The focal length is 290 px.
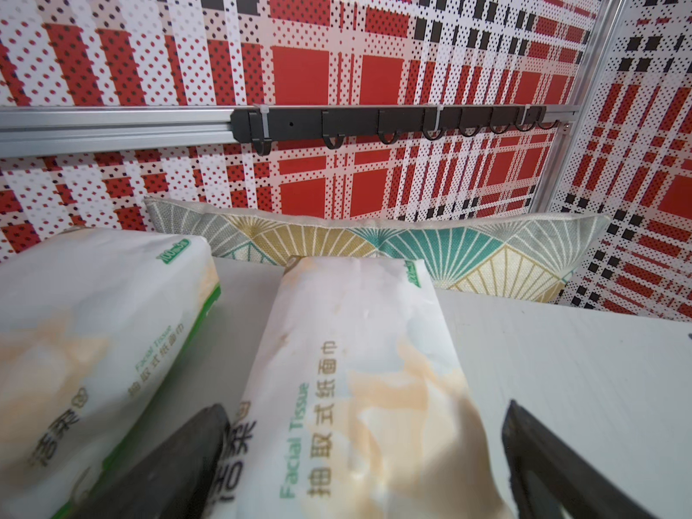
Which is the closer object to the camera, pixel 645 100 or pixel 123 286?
pixel 123 286

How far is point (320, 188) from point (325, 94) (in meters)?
0.114

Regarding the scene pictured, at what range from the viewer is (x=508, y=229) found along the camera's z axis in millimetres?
273

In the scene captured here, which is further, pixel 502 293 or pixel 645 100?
pixel 645 100

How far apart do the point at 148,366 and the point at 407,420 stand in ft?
0.428

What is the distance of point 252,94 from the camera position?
1.032 feet

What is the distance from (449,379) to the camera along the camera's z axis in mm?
104

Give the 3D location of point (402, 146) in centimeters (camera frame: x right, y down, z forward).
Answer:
(9.2, -17.1, 46.4)

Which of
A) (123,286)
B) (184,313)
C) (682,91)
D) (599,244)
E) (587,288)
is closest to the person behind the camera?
(123,286)

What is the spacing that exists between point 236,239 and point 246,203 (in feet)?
0.346

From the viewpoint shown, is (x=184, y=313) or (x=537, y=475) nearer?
(x=537, y=475)

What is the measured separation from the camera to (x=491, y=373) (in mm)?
179

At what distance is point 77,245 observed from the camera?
16.7 centimetres

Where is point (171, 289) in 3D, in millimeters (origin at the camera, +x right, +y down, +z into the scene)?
(-95, 15, 166)

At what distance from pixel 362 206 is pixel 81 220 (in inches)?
13.47

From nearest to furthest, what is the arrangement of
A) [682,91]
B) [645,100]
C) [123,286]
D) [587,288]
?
[123,286], [682,91], [645,100], [587,288]

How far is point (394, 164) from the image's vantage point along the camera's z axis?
47.2 centimetres

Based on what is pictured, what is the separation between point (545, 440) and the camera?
0.073 m

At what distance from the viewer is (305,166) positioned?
15.38 inches

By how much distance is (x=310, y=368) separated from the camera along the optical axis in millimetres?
105

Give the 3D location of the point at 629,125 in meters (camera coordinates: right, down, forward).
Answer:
(0.611, -0.272, 0.594)

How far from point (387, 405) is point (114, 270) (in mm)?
148

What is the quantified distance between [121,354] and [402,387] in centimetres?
12.3
